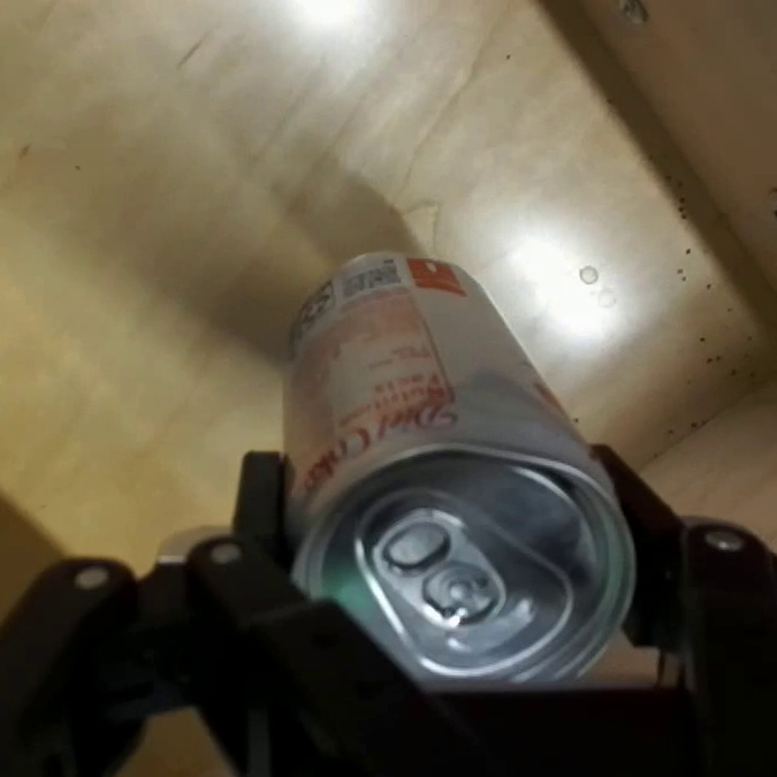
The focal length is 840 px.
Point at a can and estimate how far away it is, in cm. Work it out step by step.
Pixel: (456, 531)
Edge pixels: (289, 470), (600, 465)
Span in the image = √((600 - 289)² + (470 - 465)²) = 311 px
Real span ≈ 5.1 cm
Depth = focal length · real span / span in the image = 840 · 5.1 / 311 = 13.8 cm
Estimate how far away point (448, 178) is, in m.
0.235
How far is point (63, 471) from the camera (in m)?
0.269
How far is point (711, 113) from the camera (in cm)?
20.3
